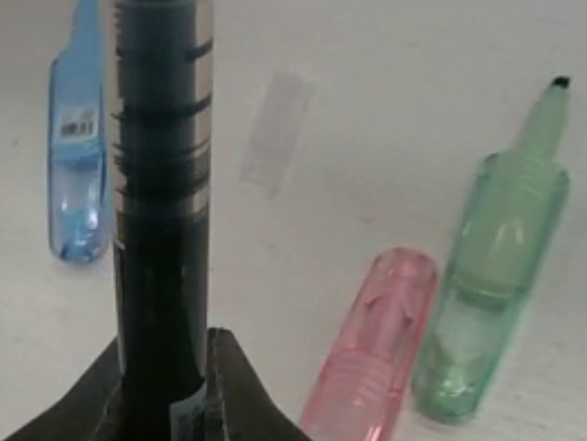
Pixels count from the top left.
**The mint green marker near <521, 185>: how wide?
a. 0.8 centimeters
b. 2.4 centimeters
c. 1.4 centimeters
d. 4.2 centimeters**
b

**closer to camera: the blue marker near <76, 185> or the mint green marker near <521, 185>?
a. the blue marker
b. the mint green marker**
b

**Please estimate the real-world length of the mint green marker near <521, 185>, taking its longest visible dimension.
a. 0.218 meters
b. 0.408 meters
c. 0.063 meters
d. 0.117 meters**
d

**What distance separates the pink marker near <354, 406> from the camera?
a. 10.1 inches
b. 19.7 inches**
a

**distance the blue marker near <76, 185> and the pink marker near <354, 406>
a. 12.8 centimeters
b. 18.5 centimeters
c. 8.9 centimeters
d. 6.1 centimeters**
a

